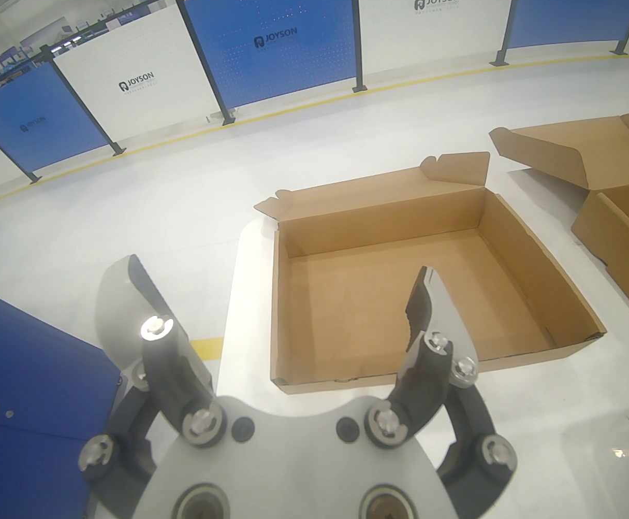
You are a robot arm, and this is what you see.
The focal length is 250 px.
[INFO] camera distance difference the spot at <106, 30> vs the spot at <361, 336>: 5.5 ft.
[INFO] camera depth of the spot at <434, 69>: 8.6 ft.
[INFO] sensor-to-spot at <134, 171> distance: 8.1 ft.
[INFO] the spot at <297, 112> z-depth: 8.5 ft.
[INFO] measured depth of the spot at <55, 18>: 6.3 ft.
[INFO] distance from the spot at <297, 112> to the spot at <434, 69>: 5.1 ft.
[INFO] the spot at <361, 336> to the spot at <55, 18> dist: 13.0 ft.
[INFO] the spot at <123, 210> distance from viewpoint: 6.6 ft.
